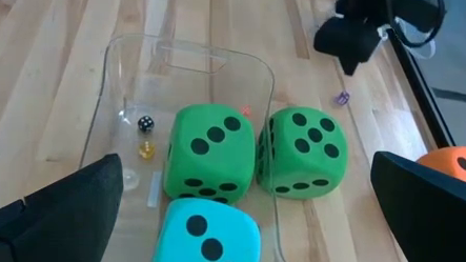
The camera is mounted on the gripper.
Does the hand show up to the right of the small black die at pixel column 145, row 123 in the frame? Yes.
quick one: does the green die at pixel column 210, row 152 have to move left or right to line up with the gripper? right
